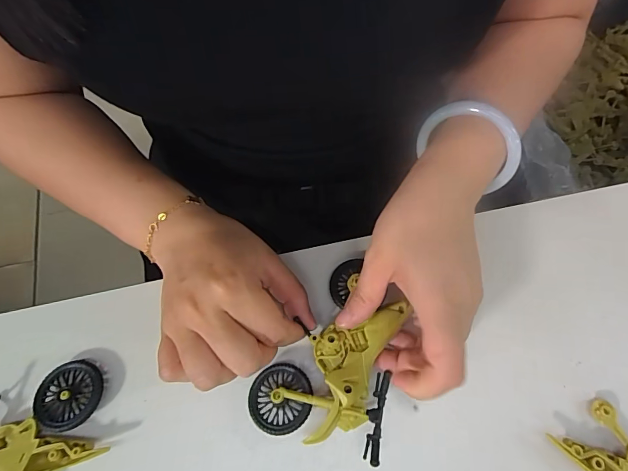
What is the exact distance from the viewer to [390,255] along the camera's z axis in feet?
0.68

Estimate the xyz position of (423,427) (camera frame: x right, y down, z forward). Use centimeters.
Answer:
(6.8, 11.8, 23.5)

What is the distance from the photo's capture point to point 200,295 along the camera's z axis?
0.20 meters

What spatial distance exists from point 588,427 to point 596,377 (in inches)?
1.25

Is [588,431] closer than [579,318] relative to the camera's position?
Yes

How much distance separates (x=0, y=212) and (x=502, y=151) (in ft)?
4.51

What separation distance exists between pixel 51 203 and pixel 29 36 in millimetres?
1240

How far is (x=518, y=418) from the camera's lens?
230mm

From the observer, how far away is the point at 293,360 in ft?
0.83

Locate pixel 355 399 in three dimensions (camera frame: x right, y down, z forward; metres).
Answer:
(0.025, 0.092, 0.217)

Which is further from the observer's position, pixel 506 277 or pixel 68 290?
pixel 68 290

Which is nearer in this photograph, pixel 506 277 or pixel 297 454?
pixel 297 454

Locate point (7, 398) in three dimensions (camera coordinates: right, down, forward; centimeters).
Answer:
(-18.7, 10.0, 25.0)

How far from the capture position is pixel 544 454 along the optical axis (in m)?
0.22

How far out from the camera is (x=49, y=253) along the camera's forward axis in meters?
1.15

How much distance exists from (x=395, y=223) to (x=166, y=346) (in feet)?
0.47

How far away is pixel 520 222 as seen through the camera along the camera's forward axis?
0.891 ft

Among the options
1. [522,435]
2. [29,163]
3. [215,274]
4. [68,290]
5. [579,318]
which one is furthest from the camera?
[68,290]

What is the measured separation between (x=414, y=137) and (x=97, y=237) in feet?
4.00

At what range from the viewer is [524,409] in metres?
0.23

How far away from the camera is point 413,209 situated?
20.8 centimetres

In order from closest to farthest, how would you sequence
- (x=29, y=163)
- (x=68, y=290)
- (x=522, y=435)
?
(x=522, y=435)
(x=29, y=163)
(x=68, y=290)

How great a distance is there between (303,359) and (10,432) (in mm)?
173
